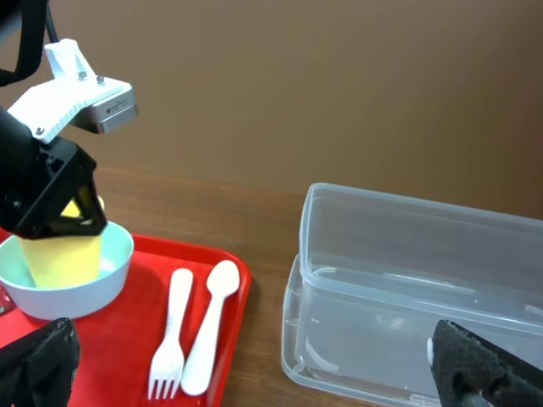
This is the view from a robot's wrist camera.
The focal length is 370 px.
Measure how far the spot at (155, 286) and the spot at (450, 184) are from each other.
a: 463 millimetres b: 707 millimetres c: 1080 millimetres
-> a
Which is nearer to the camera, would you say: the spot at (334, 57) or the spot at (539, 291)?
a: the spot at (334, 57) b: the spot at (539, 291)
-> b
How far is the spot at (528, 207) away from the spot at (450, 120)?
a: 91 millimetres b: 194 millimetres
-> b
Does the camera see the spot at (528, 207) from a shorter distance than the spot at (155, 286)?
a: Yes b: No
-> b
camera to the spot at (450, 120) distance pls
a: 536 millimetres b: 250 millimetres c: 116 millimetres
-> a
